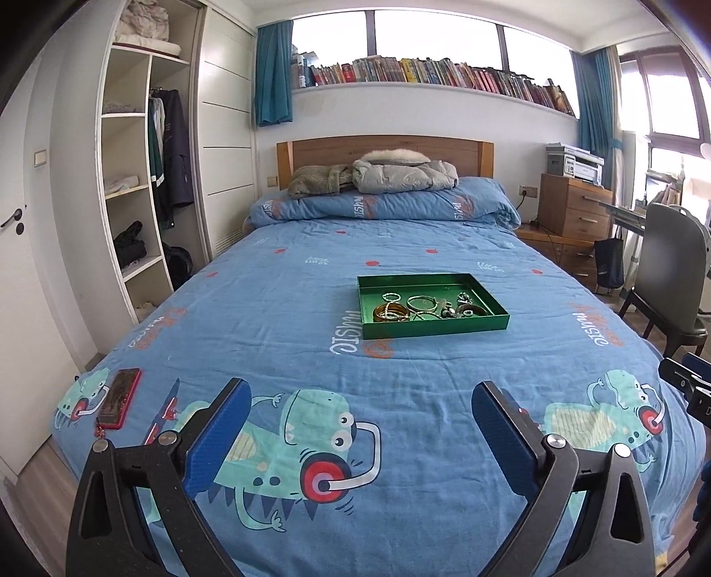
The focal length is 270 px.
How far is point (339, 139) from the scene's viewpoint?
1683mm

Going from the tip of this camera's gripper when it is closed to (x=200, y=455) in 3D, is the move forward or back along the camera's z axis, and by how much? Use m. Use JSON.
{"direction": "back", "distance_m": 0.064}

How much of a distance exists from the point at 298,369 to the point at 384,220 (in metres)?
1.155

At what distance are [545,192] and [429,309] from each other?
1.867 m

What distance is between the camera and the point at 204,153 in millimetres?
1223

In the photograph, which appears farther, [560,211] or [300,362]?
[560,211]

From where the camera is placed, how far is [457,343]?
47.9 cm

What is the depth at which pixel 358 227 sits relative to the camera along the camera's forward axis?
127.1 cm

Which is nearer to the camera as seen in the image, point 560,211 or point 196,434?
point 196,434

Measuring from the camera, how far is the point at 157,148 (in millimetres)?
952

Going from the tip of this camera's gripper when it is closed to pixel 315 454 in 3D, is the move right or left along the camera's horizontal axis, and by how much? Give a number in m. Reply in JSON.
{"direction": "left", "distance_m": 0.058}

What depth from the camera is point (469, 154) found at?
5.333ft

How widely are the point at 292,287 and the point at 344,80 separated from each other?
1780 mm

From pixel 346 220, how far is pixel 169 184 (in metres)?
1.013

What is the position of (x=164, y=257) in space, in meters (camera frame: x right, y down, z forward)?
(-1.005, -0.231, 1.122)

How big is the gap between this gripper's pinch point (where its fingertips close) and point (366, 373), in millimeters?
305

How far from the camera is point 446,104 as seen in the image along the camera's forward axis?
151.6 cm

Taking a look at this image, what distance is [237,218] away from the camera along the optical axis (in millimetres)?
1707

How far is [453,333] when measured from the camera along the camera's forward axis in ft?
1.656

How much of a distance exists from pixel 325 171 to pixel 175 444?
160.7 cm

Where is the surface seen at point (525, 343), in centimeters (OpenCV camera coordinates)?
(32.0, 8.0, 46.4)

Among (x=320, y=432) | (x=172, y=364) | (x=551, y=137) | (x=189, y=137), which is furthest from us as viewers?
(x=551, y=137)

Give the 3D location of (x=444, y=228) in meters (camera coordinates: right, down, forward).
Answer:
(0.406, -0.360, 1.262)

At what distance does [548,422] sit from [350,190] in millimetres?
1441

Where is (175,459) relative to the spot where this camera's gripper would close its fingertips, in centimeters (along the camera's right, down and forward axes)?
(-5.7, 1.4, -7.1)

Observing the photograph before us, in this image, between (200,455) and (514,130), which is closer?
(200,455)

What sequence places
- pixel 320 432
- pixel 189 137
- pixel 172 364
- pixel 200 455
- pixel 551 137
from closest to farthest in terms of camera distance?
pixel 200 455, pixel 320 432, pixel 172 364, pixel 189 137, pixel 551 137
